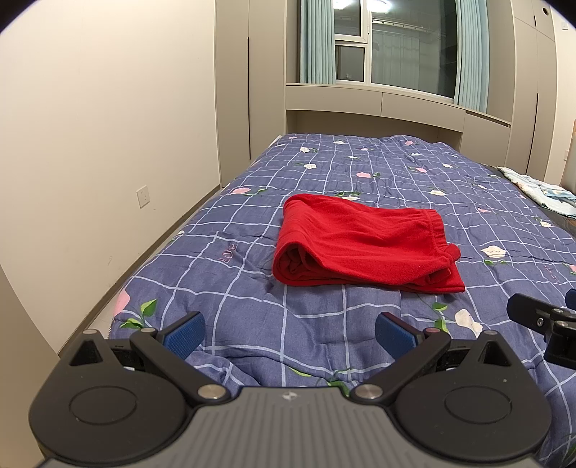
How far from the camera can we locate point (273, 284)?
1.059 ft

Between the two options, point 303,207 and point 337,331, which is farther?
point 303,207

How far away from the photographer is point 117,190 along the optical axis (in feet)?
3.29

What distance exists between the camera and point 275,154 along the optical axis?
0.91 metres

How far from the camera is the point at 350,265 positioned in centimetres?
29.8

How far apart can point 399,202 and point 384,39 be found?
7.715 feet

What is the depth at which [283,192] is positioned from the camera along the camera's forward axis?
58.4 centimetres

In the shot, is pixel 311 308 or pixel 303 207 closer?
pixel 311 308

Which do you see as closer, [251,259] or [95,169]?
[251,259]

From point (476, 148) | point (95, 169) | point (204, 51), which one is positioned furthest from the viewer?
point (476, 148)

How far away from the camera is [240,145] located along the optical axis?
6.280 feet

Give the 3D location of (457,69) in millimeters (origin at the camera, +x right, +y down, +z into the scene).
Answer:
(1479, -1610, 1623)

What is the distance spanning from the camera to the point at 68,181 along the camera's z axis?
0.71 meters

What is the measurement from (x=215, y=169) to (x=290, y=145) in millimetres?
1106

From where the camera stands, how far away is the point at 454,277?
0.971 feet

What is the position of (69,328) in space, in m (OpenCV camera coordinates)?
(-0.878, 0.310, 0.756)

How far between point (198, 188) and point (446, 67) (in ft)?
8.56

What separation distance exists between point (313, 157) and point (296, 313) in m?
0.70

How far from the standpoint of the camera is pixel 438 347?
0.08 m

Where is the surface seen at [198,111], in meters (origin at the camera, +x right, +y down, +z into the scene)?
(-0.622, -0.927, 1.547)

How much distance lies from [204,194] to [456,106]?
2.00 meters

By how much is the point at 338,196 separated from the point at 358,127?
5.211 feet

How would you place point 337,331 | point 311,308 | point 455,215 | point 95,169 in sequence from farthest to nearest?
point 95,169 → point 455,215 → point 311,308 → point 337,331
